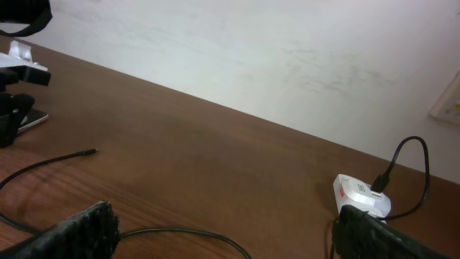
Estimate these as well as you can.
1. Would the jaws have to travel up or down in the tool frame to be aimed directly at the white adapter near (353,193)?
down
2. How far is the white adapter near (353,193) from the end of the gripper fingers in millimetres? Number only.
309
